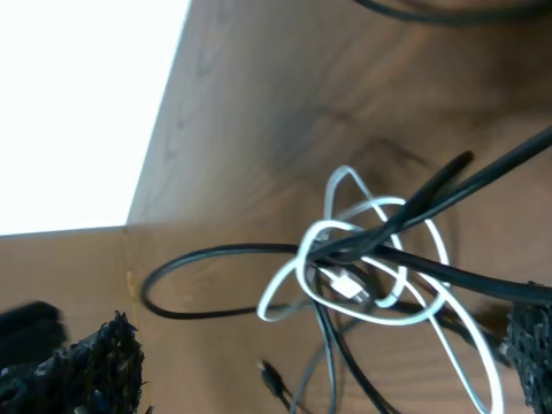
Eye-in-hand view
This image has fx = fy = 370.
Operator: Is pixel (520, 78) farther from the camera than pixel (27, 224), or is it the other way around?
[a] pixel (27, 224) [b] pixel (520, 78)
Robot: a
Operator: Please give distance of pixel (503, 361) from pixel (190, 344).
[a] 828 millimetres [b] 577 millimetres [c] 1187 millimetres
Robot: b
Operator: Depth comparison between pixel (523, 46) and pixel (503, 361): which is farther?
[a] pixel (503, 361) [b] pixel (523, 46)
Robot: b
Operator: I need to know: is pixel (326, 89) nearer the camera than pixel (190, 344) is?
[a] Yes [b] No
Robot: a
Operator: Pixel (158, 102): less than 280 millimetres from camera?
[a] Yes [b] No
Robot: b
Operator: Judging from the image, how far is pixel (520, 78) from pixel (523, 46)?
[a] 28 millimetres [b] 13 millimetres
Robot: b
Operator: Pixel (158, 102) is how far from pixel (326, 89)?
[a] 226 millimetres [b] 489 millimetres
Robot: b
